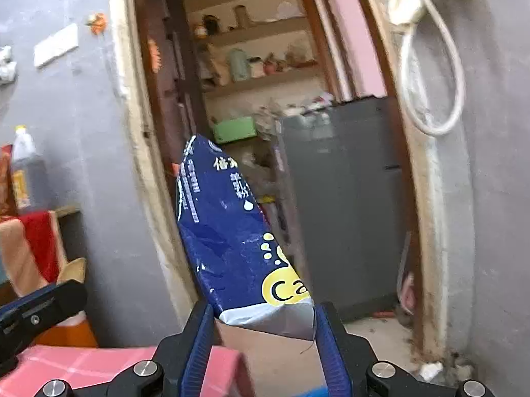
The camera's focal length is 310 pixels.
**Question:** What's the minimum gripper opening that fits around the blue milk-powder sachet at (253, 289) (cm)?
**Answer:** Around 4.0 cm.

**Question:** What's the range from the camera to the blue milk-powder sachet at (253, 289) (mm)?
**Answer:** Around 125 mm.

